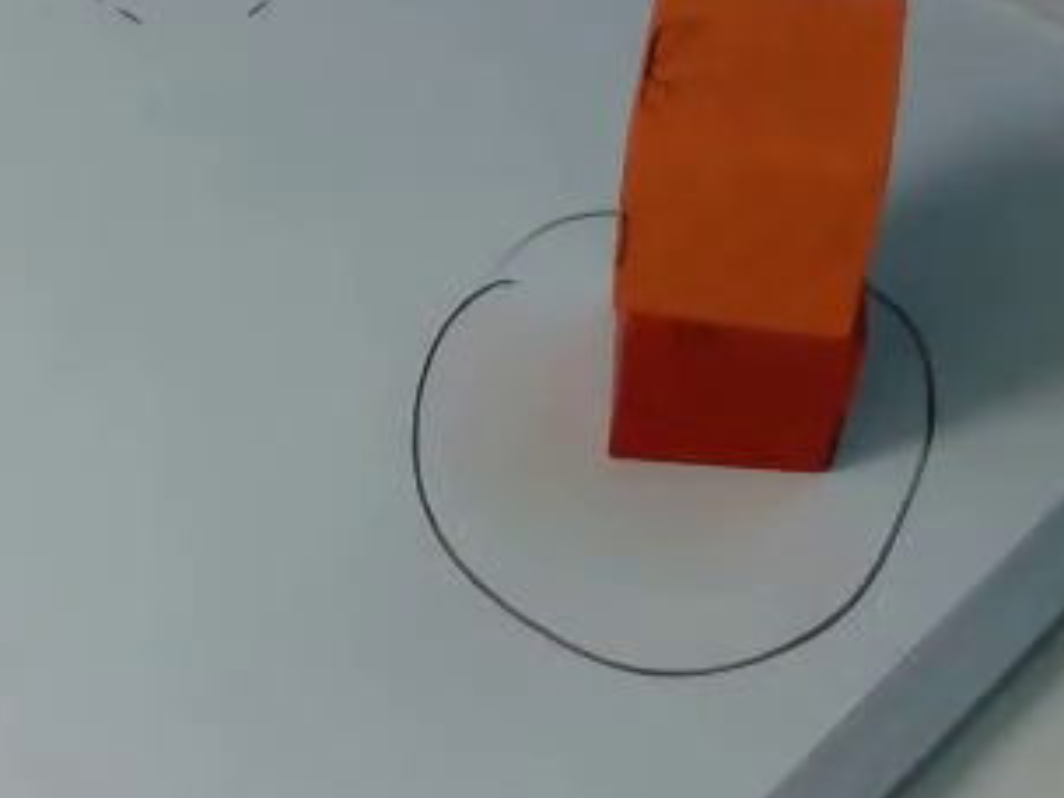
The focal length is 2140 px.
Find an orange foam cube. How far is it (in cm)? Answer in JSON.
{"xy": [761, 155], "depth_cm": 40.8}
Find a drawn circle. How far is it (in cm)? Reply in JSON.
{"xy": [673, 575], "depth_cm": 46.8}
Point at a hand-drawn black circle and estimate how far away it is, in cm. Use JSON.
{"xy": [820, 628], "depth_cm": 45.7}
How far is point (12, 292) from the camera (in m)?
0.535
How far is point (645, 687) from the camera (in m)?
0.452
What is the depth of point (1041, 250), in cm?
51.7
